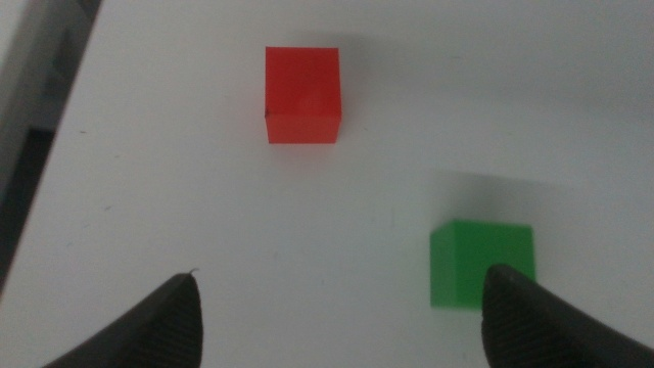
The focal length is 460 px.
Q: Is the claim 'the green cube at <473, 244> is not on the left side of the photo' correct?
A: yes
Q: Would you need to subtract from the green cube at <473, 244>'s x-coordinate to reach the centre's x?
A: yes
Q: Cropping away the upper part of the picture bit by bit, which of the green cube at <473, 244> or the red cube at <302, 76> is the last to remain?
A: the green cube
